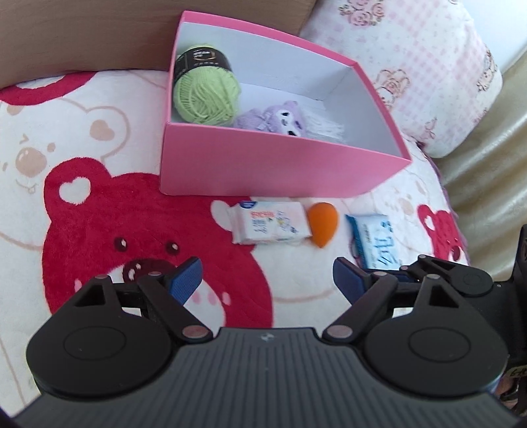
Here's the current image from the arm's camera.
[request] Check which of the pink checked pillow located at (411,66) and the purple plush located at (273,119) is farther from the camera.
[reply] Probably the pink checked pillow.
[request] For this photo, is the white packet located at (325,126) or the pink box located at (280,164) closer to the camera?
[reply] The pink box sits closer.
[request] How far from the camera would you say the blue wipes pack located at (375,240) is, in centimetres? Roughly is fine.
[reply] It's 31 centimetres away.
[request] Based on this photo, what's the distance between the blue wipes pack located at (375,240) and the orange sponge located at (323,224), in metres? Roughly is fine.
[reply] About 0.10 metres apart.
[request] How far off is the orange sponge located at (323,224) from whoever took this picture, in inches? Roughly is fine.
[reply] Maybe 11 inches.
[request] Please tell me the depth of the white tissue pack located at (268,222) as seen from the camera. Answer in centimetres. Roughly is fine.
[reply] The white tissue pack located at (268,222) sits about 26 centimetres away.
